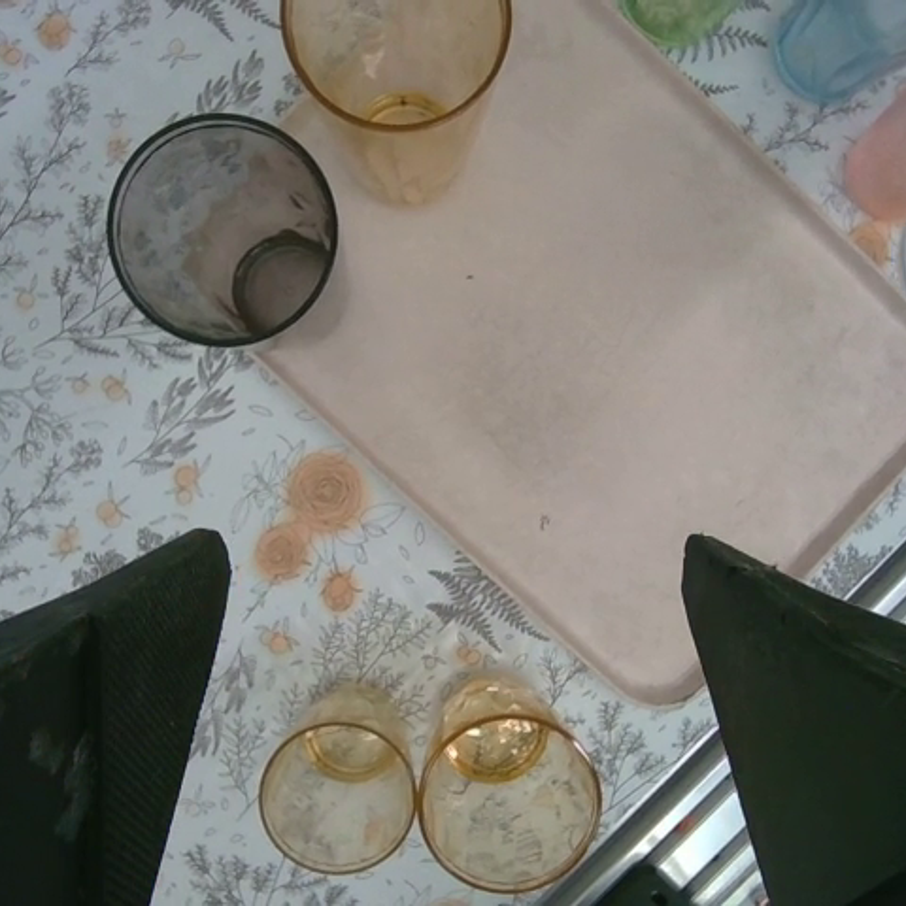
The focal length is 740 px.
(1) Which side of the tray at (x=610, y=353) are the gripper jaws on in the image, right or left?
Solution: left
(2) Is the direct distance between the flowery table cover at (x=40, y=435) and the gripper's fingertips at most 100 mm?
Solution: nope
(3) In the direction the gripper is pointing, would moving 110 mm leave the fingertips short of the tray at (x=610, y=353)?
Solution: yep
